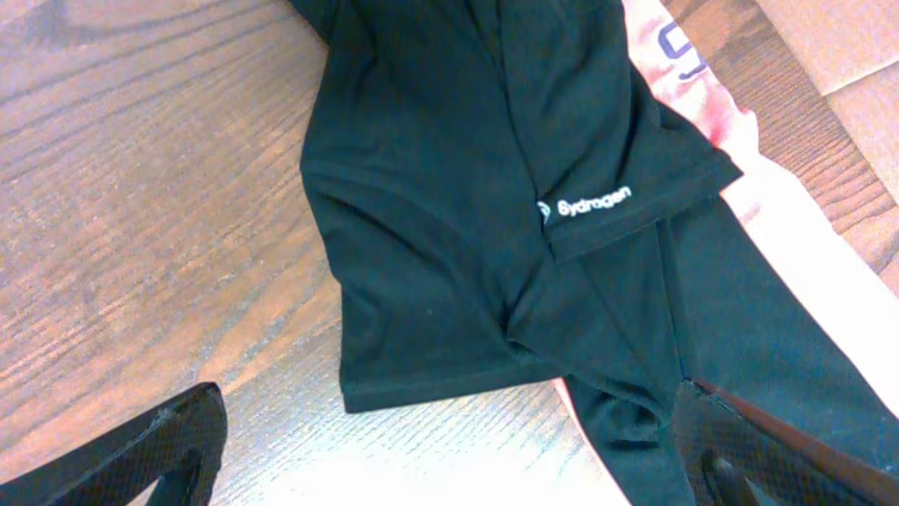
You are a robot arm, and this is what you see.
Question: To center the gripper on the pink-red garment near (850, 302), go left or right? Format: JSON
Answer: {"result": "right"}

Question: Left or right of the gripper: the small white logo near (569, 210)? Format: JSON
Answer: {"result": "right"}

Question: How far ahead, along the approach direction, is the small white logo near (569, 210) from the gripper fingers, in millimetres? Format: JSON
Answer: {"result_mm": 214}

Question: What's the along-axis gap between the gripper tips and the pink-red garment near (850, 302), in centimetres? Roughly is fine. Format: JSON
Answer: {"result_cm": 22}

